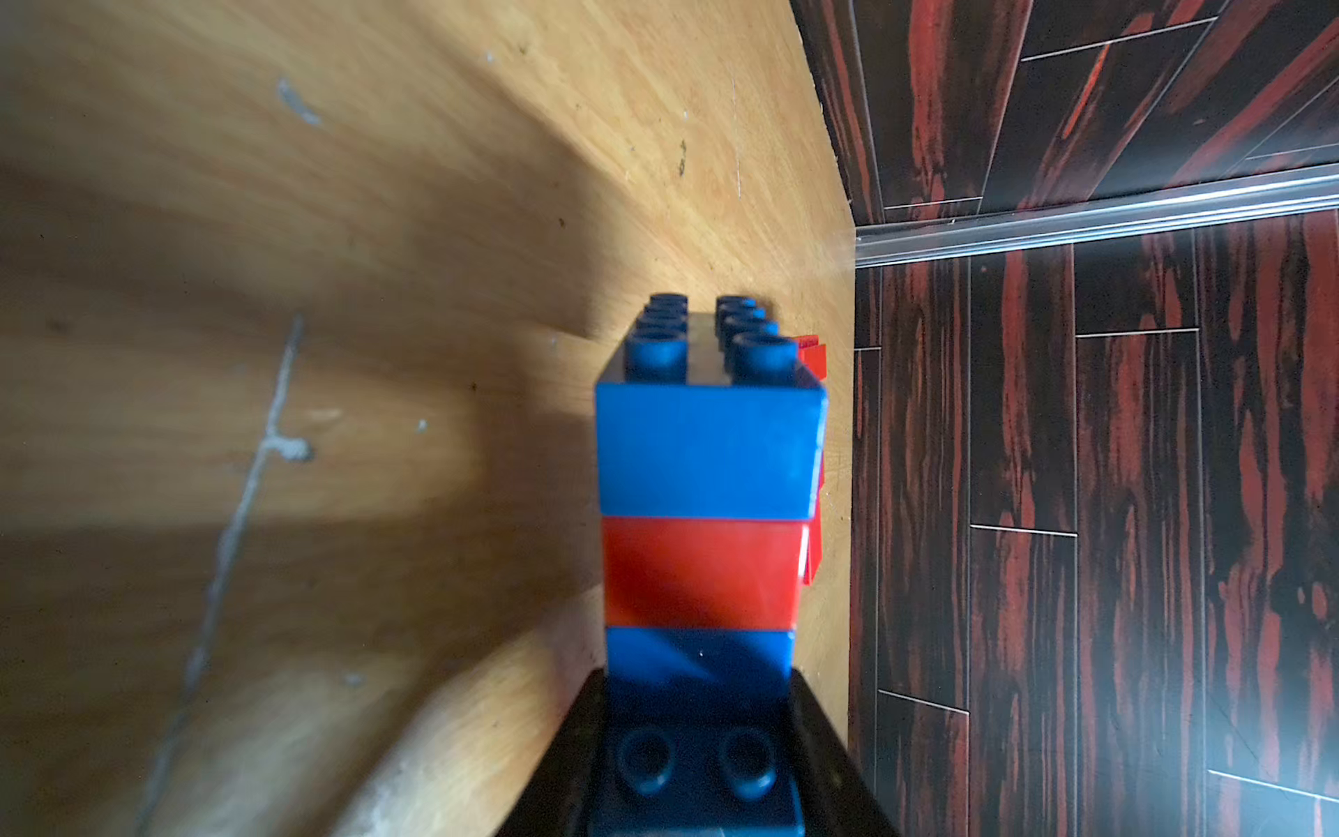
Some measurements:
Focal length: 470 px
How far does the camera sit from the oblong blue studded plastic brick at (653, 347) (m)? The oblong blue studded plastic brick at (653, 347) sits about 0.068 m away.
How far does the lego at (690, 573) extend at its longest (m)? I'd guess 0.031 m.
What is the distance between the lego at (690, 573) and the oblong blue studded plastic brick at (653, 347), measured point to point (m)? 0.034 m
